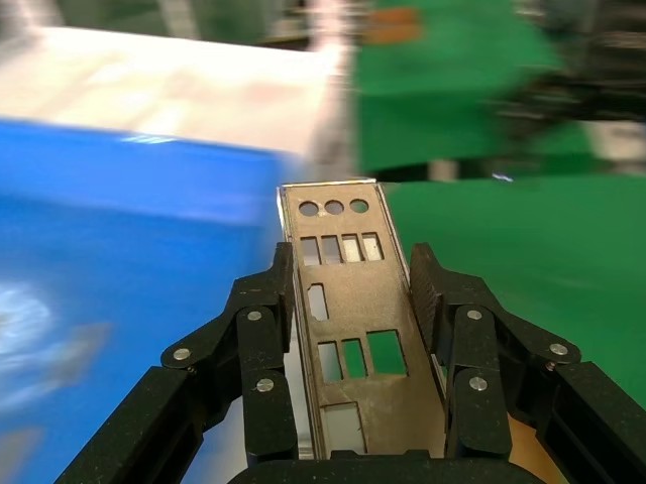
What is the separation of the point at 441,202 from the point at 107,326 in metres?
0.63

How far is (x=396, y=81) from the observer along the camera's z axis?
48.32 inches

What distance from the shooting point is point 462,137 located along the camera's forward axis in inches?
50.00

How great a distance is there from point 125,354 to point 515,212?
0.66 metres

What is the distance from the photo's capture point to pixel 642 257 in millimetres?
639

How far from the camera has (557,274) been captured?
2.093ft

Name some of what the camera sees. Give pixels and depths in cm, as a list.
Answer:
- metal plate (352, 324): 15.9 cm

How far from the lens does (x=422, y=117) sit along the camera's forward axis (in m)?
1.23

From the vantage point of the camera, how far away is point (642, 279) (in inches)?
23.96

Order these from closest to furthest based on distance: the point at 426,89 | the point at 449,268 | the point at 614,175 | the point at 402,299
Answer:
1. the point at 402,299
2. the point at 449,268
3. the point at 614,175
4. the point at 426,89

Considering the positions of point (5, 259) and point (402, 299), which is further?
point (5, 259)

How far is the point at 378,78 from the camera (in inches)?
49.62

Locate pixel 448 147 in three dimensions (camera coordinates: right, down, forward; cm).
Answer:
(36.9, -27.7, 129.2)

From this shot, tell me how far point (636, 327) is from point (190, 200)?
1.851 ft

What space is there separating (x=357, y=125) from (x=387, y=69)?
8.27 inches

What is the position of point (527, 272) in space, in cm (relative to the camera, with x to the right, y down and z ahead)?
(30.3, 4.6, 64.8)

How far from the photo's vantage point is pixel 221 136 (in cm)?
49.5
